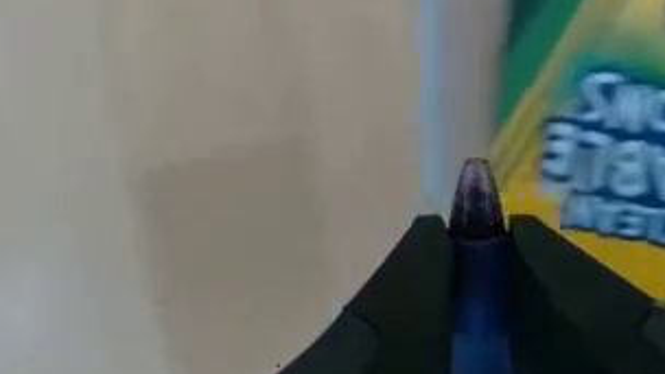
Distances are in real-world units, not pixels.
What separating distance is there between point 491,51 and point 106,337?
12.1cm

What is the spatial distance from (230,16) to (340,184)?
48 mm

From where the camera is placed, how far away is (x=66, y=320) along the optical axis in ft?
0.636

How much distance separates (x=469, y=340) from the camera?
9.5cm

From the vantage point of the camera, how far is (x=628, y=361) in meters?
0.063

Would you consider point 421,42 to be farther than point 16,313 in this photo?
No

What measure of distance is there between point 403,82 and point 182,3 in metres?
0.058

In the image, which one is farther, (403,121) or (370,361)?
(403,121)

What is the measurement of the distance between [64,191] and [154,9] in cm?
5.2

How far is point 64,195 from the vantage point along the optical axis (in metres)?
0.190

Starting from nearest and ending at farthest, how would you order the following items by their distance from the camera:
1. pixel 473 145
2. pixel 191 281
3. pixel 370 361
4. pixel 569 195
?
pixel 370 361
pixel 569 195
pixel 473 145
pixel 191 281

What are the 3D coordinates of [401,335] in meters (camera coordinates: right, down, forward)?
(0.007, 0.014, 0.068)

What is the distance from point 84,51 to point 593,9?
12.5cm

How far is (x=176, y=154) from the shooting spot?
0.588 ft

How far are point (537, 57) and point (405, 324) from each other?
0.072 meters

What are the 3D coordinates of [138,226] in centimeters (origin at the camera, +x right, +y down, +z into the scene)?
(-4.7, 0.9, 18.5)

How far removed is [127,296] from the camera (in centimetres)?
18.8

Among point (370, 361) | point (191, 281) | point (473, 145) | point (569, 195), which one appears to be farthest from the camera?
point (191, 281)

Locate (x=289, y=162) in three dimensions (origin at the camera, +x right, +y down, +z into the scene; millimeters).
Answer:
(-10, -6, 171)

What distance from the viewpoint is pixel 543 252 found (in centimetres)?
8.7

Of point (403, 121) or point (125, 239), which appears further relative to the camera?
point (125, 239)

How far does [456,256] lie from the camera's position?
9.4cm

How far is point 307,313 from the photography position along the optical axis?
0.571 feet
